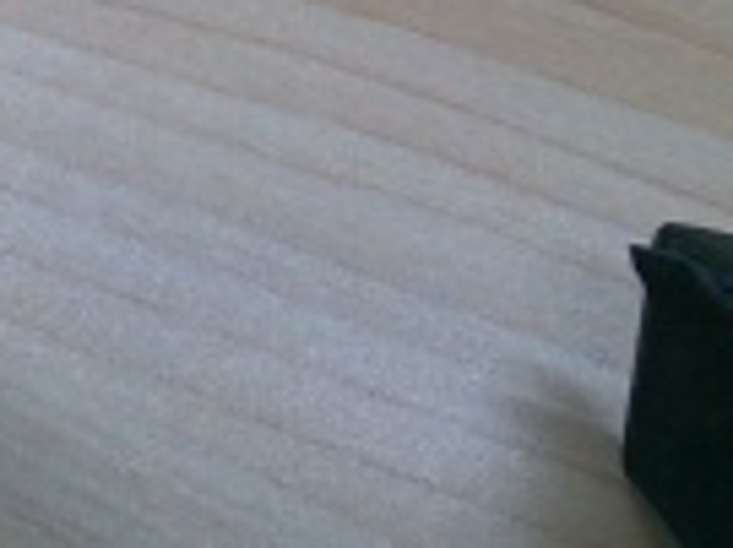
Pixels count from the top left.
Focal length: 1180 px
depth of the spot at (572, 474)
around 11.2 centimeters

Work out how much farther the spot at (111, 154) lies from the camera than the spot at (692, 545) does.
around 2.3 centimeters

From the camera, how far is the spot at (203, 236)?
around 11.6 centimeters

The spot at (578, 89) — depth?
around 13.2 centimeters

